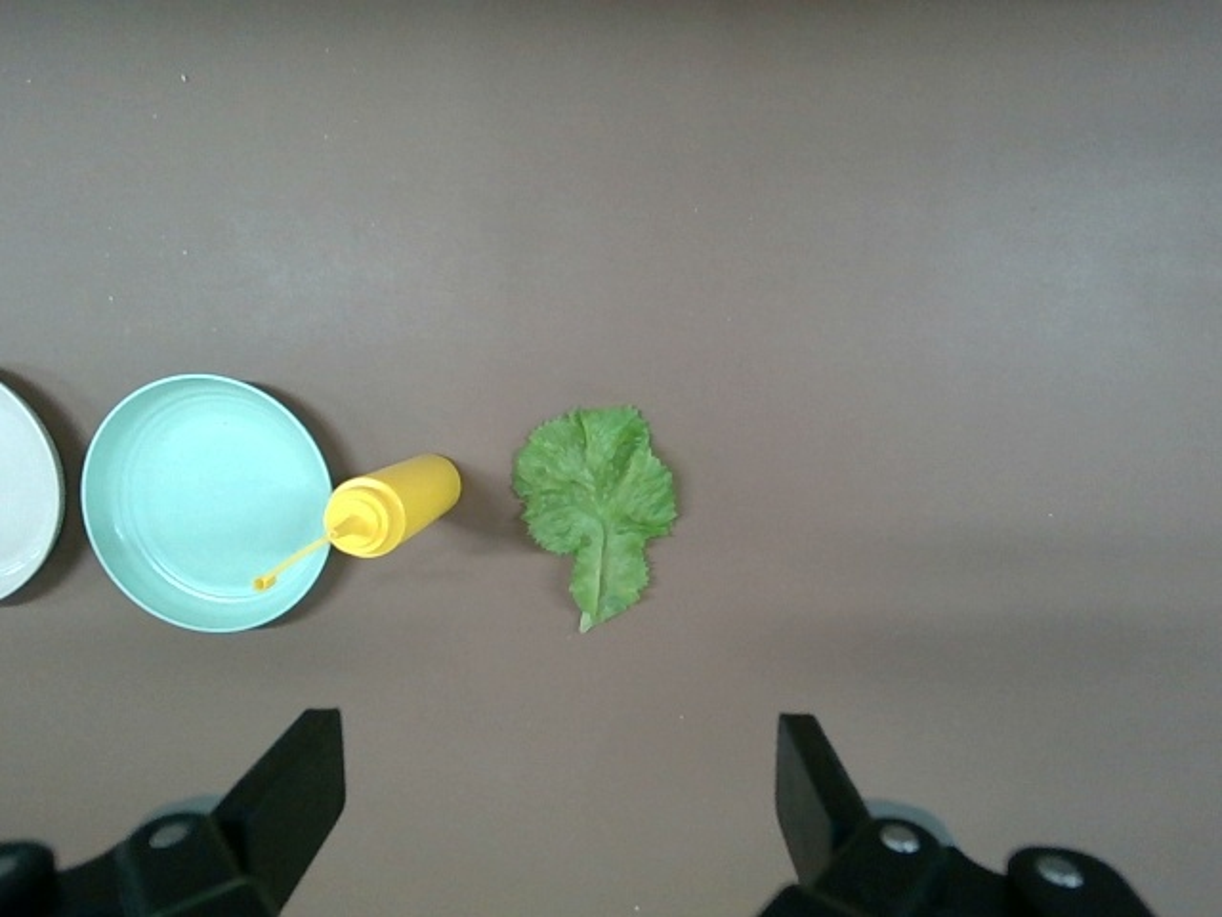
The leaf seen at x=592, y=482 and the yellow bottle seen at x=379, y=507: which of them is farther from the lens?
leaf
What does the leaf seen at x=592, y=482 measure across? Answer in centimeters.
11
